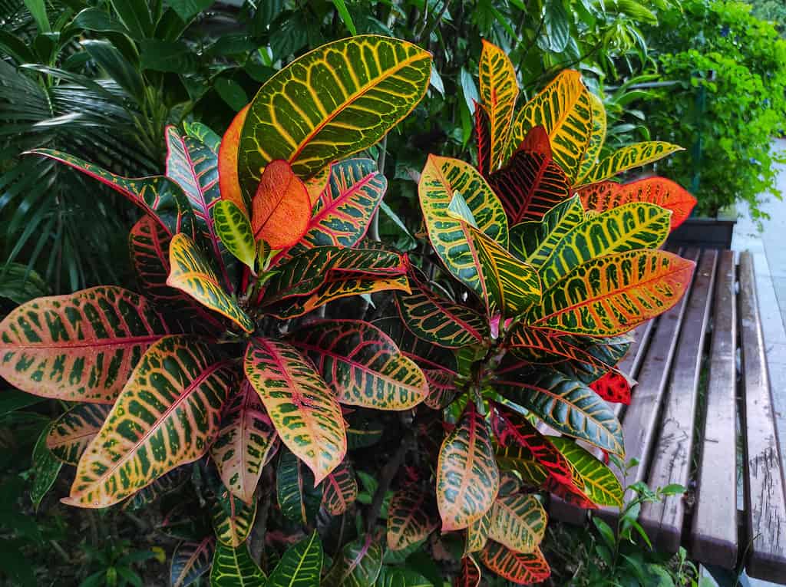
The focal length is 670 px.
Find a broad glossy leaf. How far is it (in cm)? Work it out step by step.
Position in the image: (331, 104)
Edges: (238, 161), (425, 51)
Apparent size = √((425 - 238)² + (161 - 51)²) = 217 px
Actual size ≈ 19.6 cm
Depth = focal length · actual size / apparent size = 670 · 19.6 / 217 = 60.5 cm
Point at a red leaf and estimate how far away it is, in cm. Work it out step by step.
Position in the image: (639, 194)
Edges: (576, 192), (694, 200)
Apparent size = √((694 - 576)² + (200 - 192)²) = 118 px
Actual size ≈ 15.0 cm
Depth = focal length · actual size / apparent size = 670 · 15.0 / 118 = 85.2 cm
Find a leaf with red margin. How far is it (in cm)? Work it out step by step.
Position in the image: (466, 472)
Edges: (460, 529), (473, 404)
Apparent size = √((473 - 460)² + (529 - 404)²) = 126 px
Actual size ≈ 13.7 cm
Depth = focal length · actual size / apparent size = 670 · 13.7 / 126 = 72.8 cm
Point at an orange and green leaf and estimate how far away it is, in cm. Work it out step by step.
Position in the image: (165, 416)
Edges: (84, 506), (217, 348)
Apparent size = √((217 - 84)² + (506 - 348)²) = 207 px
Actual size ≈ 18.3 cm
Depth = focal length · actual size / apparent size = 670 · 18.3 / 207 = 59.2 cm
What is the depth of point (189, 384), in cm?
63.9
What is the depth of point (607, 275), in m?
0.69
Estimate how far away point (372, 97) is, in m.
0.60
